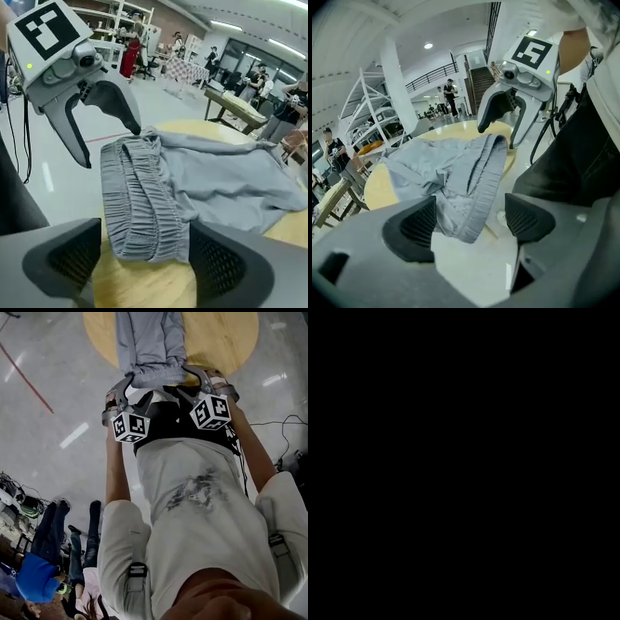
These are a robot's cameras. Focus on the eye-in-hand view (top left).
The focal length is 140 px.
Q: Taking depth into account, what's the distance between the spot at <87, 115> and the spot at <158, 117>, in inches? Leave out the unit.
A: 38.9
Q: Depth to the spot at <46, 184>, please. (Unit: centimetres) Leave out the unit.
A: 80.1
